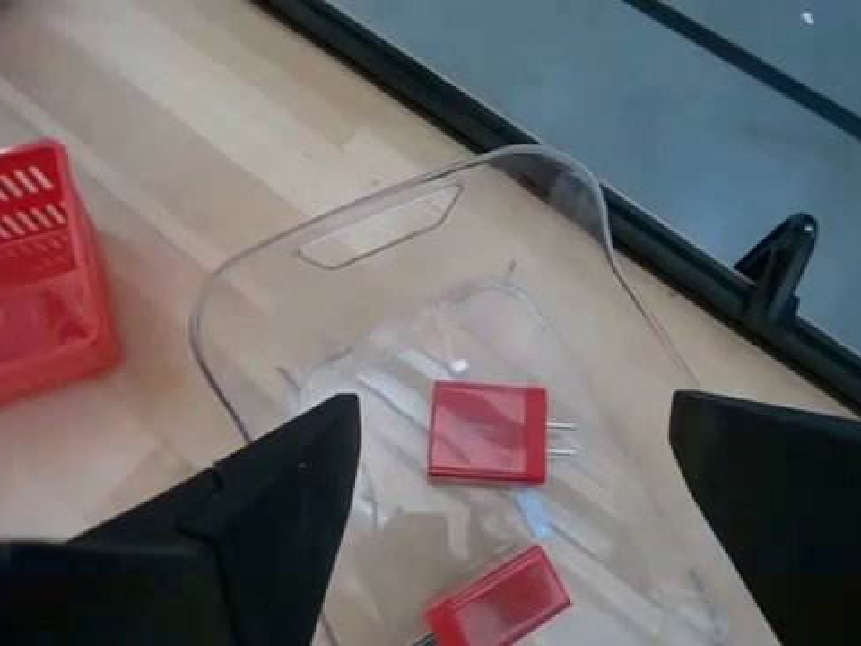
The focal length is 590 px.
measured fingertip distance to the red rectangular charger block @ 488,419 - 7 in
